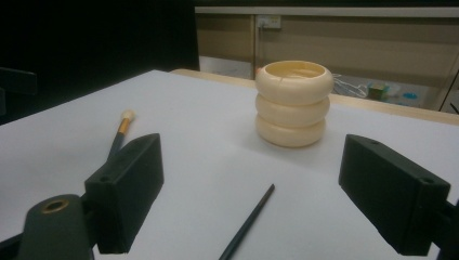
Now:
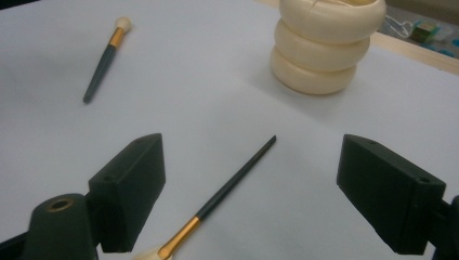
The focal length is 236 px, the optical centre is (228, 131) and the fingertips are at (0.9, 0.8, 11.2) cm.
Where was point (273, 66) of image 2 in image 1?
[259, 130]
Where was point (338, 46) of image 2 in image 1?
[306, 106]
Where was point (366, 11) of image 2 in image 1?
[319, 80]
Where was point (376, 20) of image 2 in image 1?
[328, 84]
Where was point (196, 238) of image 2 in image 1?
out of view
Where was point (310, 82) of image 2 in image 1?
[292, 137]
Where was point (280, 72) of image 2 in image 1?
[266, 133]
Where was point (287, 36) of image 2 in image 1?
[266, 105]
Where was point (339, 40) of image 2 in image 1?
[306, 102]
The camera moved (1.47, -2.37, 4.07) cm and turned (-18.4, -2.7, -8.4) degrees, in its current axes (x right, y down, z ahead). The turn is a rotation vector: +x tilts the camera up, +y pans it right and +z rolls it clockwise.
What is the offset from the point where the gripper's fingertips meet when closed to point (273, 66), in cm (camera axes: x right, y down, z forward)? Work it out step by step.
Same point in image 1: (259, 130)
Lens distortion: small
Corrected for the turn = (259, 130) rotated by (18.4, 2.7, 8.4) degrees = (278, 57)
Disparity in y = 57 - 66 = -9 px, too small to triangulate
Estimated depth ≈ 28.7 cm
Right of the camera = (x - centre x) × depth / focal length = (273 - 228) × 28.7 / 236 = 5.5 cm
Down from the camera = (y - centre y) × depth / focal length = (66 - 131) × 28.7 / 236 = -7.9 cm
From the fingertips = (right, down, depth) - fingertips = (5.5, -7.9, 28.7) - (0.9, 0.8, 11.2) = (4.6, -8.7, 17.5) cm
Between the fingers? no
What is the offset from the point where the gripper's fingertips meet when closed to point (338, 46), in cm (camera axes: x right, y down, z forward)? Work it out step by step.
Same point in image 1: (306, 106)
Lens distortion: small
Corrected for the turn = (306, 106) rotated by (18.4, 2.7, 8.4) degrees = (335, 37)
Disparity in y = 37 - 46 = -9 px, too small to triangulate
Estimated depth ≈ 22.5 cm
Right of the camera = (x - centre x) × depth / focal length = (338 - 228) × 22.5 / 236 = 10.5 cm
Down from the camera = (y - centre y) × depth / focal length = (46 - 131) × 22.5 / 236 = -8.1 cm
From the fingertips = (right, down, depth) - fingertips = (10.5, -8.1, 22.5) - (0.9, 0.8, 11.2) = (9.6, -8.9, 11.3) cm
Between the fingers? no
